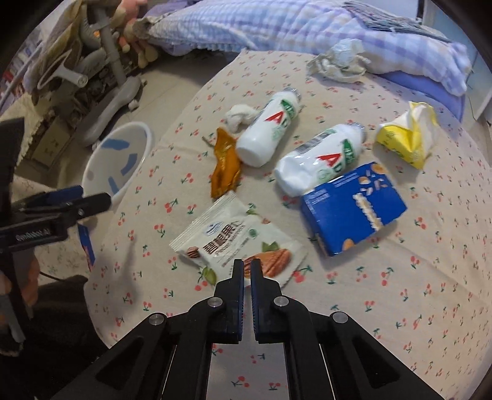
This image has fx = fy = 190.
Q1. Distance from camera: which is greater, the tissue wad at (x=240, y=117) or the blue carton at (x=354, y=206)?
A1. the tissue wad

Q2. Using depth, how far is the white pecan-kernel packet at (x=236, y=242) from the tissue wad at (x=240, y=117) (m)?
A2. 0.15 m

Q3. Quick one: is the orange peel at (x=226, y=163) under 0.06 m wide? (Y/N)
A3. Y

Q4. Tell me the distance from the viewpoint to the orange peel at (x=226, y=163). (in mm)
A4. 185 mm

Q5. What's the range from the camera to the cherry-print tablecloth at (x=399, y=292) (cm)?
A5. 13 cm

